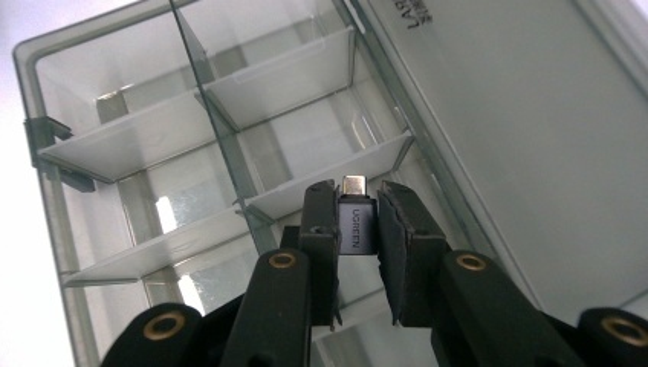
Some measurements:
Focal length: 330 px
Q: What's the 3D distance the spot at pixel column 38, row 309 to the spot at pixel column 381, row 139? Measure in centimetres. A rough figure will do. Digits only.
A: 17
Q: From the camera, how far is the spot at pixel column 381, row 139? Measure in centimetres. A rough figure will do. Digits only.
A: 16
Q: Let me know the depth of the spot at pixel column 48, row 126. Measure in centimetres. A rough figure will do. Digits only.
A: 13
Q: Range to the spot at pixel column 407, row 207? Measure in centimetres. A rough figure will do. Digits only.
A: 8
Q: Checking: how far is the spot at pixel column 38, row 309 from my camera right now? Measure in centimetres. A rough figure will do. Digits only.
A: 15
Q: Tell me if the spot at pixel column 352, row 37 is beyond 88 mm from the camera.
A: yes
